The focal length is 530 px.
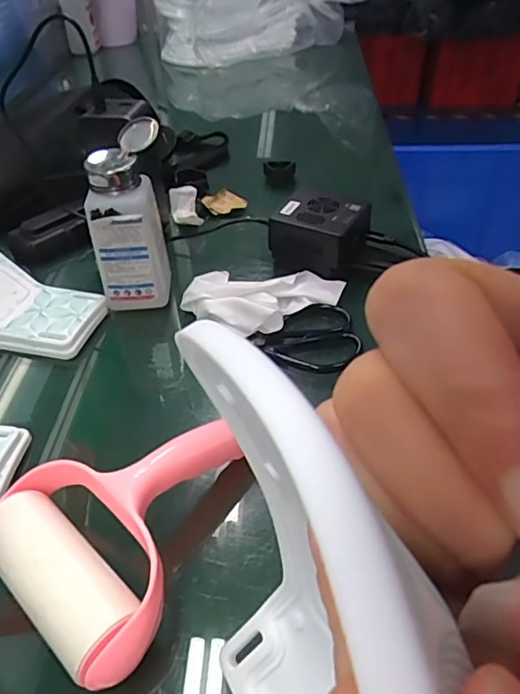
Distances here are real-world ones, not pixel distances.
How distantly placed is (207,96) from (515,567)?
1.16 meters

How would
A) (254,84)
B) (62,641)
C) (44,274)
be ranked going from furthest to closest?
1. (254,84)
2. (44,274)
3. (62,641)

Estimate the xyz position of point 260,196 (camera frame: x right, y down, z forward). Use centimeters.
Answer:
(0.1, -18.1, 64.6)

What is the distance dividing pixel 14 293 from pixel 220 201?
0.821ft

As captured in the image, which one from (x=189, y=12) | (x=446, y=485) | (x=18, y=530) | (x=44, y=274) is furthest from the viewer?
(x=189, y=12)

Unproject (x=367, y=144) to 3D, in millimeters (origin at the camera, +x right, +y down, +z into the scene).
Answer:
(253, -477, 1271)

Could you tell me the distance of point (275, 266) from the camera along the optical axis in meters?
0.53

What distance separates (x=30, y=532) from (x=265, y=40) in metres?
1.07

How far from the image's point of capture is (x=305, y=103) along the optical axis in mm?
1202

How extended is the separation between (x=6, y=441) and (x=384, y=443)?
33.5 centimetres

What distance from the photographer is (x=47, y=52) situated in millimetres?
1157

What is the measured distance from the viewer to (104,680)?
24.2 centimetres

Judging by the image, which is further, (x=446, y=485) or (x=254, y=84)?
(x=254, y=84)

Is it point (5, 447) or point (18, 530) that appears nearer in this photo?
point (18, 530)

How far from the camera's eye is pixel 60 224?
0.55 metres

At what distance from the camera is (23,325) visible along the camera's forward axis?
44.9 centimetres

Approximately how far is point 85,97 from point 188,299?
0.42 meters

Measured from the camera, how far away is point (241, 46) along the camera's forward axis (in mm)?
1038

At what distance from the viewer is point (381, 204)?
606mm

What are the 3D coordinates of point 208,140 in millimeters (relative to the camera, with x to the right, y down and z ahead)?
(-73, -289, 754)

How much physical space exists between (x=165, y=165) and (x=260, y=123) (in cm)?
59.6

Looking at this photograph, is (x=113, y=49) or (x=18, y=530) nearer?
(x=18, y=530)

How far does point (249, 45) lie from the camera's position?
3.426 ft
